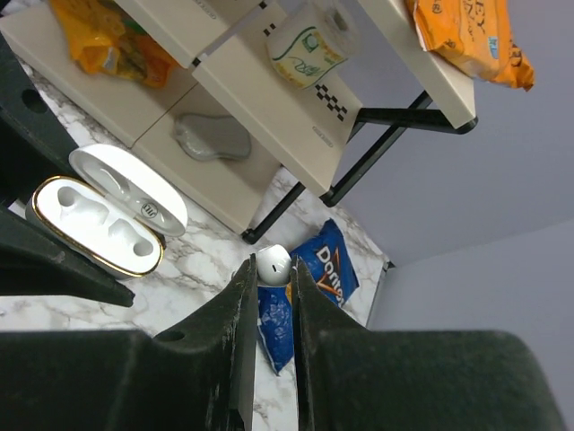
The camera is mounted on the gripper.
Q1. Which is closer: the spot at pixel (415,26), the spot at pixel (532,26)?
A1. spot at pixel (415,26)

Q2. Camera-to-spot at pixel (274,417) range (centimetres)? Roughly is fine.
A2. 58

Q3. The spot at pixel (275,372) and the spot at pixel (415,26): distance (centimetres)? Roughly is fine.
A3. 53

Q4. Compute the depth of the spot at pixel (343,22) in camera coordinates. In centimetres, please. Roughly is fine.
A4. 48

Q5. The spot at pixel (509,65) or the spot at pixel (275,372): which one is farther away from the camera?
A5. spot at pixel (275,372)

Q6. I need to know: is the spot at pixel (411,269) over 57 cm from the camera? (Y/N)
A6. Y

